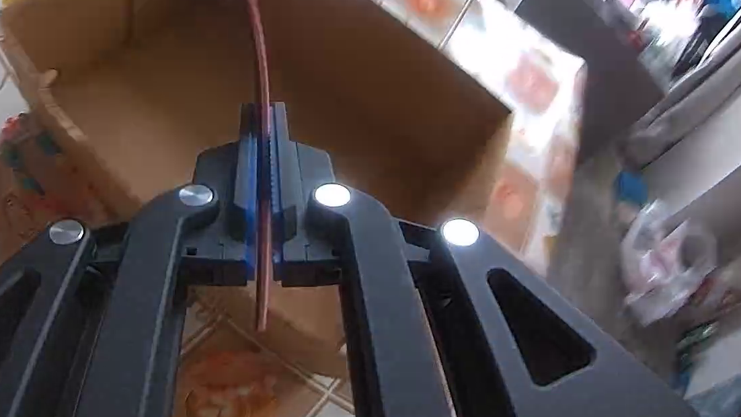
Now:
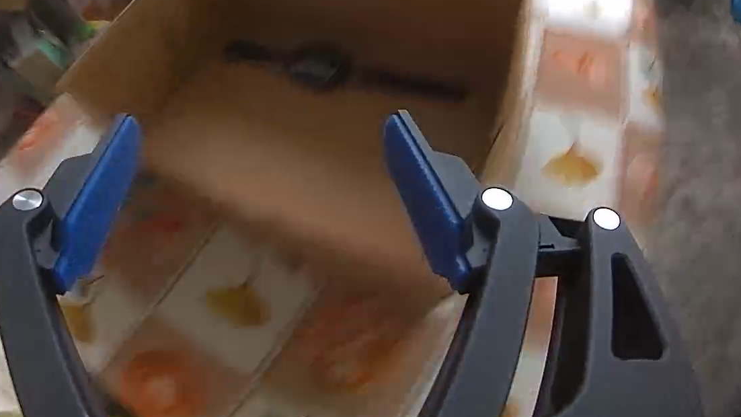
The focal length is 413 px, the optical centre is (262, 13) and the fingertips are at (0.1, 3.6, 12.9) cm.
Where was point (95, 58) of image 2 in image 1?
out of view
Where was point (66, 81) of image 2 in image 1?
[4, 1]
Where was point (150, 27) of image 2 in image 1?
out of view
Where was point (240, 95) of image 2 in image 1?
[175, 89]
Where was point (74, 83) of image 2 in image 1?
[13, 8]
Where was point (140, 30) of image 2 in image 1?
out of view
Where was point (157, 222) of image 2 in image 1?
[49, 201]
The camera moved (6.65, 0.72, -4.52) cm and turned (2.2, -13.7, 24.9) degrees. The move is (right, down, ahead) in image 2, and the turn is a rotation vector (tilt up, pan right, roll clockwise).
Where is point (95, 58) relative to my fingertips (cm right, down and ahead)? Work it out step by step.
In image 1: out of view, so can't triangulate
Depth by eye ≈ 31.0 cm
Right of the camera ≈ -13.4 cm
Down from the camera ≈ 3.5 cm
From the fingertips = (right, down, depth) - fingertips = (-13.4, 3.5, 31.0) - (0.1, 3.6, 12.9) = (-13.5, -0.1, 18.1) cm
Between the fingers? no
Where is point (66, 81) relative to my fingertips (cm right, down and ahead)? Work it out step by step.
In image 1: (4, 1)
Lens distortion: large, but it has little effect on this depth
Without the rotation = (4, 1) rotated by (-2.2, 13.7, -24.9) degrees = (142, 96)
Disparity in x = 142 - 66 = 76 px
Pixels from centre = 142 - 262 = -120 px
Depth = (focal length × move right - pixels from centre × move ahead) / disparity = (413 × 6.65 - (-120) × (-4.52)) / 76 = (2746.45 - 542.4) / 76 = 2204.05 / 76 = 29.0 cm
Right of the camera ≈ -15.1 cm
Down from the camera ≈ 5.2 cm
From the fingertips = (right, down, depth) - fingertips = (-15.1, 5.2, 29.0) - (0.1, 3.6, 12.9) = (-15.2, 1.6, 16.1) cm
Between the fingers? no
